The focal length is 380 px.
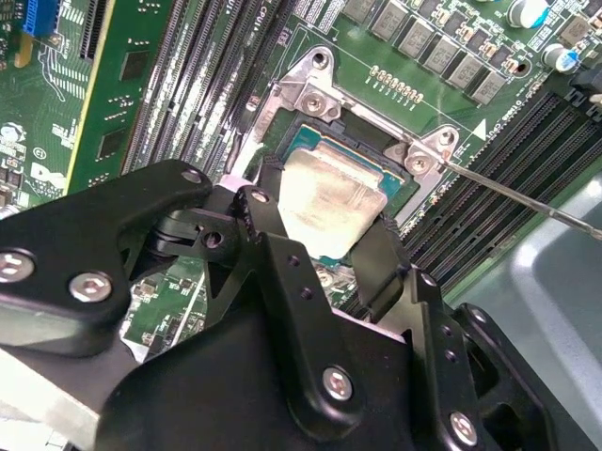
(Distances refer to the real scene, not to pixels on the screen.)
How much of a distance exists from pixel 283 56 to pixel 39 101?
0.094 metres

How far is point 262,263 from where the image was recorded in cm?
8.5

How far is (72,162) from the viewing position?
11.5cm

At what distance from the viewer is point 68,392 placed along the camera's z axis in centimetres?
5.4

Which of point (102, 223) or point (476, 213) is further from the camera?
point (476, 213)

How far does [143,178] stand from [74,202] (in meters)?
0.021

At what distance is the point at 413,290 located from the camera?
11.0 cm

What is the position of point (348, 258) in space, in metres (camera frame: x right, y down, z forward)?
(0.022, 0.016, 0.171)

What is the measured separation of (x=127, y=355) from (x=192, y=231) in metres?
0.041

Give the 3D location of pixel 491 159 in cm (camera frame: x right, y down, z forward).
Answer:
(7.5, -2.5, 14.4)

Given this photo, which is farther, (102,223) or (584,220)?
(584,220)

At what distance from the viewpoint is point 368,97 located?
13.4cm

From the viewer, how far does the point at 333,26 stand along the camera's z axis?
122 mm

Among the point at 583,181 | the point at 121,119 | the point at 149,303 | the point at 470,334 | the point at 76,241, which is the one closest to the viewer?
the point at 76,241

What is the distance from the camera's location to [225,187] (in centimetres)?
11.9

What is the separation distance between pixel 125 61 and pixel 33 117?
63 mm

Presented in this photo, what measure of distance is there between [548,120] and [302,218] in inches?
3.86

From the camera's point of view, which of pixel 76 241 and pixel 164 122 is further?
pixel 164 122

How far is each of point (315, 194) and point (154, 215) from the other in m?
0.070

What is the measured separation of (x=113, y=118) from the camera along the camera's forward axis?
12.2cm

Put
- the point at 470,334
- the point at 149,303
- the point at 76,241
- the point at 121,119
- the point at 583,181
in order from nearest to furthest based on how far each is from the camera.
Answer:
the point at 76,241 < the point at 470,334 < the point at 121,119 < the point at 583,181 < the point at 149,303

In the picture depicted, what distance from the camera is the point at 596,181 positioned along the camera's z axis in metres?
0.149

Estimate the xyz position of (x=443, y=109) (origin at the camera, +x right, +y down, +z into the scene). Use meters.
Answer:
(0.053, -0.042, 0.136)
